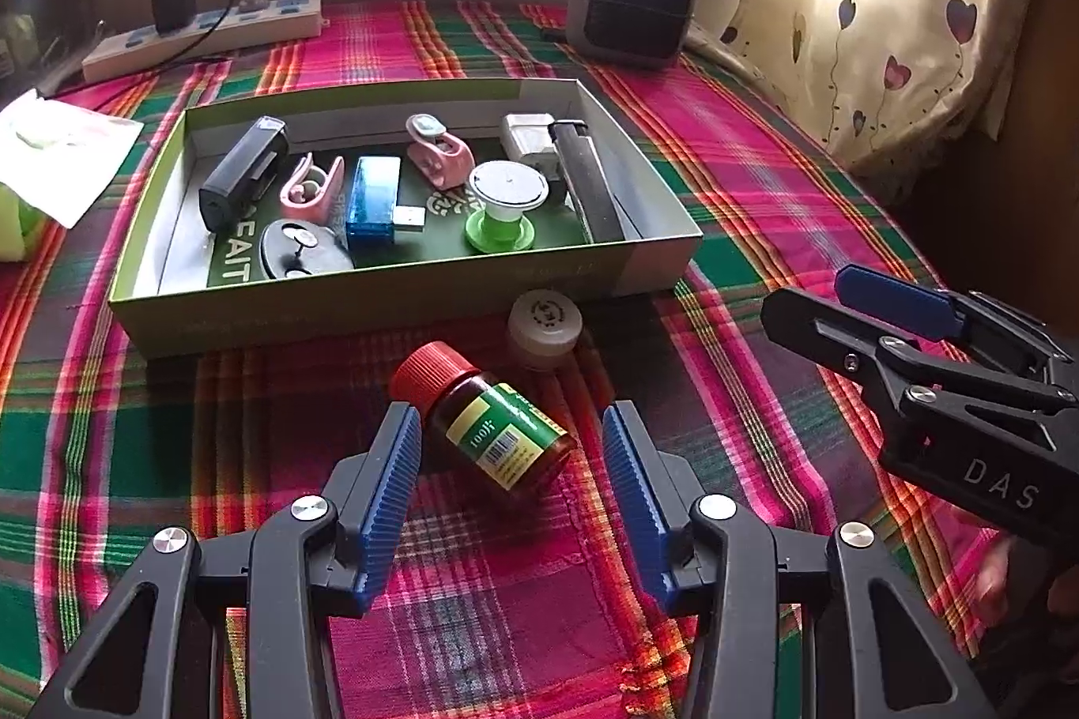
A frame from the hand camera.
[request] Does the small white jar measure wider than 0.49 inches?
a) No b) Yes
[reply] b
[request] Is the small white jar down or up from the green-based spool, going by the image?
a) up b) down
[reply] b
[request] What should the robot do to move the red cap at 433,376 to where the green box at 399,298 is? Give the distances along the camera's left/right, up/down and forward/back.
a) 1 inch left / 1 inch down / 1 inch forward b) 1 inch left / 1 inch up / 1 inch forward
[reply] b
